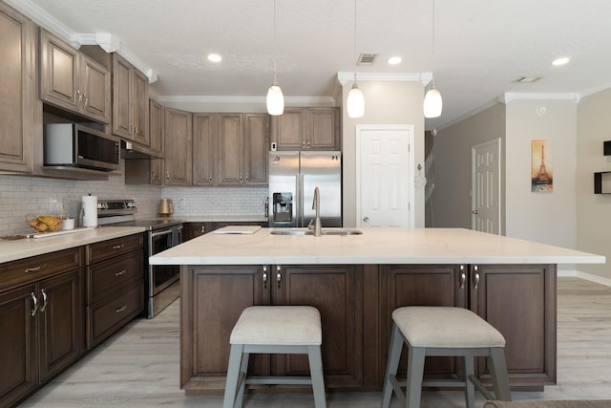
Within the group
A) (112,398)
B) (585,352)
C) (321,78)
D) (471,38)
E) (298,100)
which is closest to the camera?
(112,398)

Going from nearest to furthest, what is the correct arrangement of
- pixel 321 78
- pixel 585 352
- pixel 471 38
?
pixel 585 352 < pixel 471 38 < pixel 321 78

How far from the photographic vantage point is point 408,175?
402 cm

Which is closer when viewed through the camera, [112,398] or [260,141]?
[112,398]

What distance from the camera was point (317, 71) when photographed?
3834mm

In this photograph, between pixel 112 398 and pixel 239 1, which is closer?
pixel 112 398

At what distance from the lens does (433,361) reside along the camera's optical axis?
1817 millimetres

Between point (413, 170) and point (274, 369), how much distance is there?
2953mm

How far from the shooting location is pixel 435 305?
1.79 m

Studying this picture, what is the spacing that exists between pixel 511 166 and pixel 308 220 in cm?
307

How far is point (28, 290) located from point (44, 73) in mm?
1501

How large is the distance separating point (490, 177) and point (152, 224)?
4.82 metres

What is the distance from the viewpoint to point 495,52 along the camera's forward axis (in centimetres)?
334

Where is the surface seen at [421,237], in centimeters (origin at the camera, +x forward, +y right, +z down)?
(225, 78, 23)

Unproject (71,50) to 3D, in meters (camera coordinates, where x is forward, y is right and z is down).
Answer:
(2.55, -1.80, -1.18)

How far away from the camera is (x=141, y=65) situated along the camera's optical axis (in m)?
3.63

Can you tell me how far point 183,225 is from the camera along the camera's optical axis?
4262 millimetres

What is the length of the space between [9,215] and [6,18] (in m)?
1.33

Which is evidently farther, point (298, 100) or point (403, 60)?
point (298, 100)

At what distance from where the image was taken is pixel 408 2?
2.53 metres

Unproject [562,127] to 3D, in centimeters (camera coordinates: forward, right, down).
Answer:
(474, 367, -109)

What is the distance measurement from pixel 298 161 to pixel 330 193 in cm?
56

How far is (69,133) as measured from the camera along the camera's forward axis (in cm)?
247
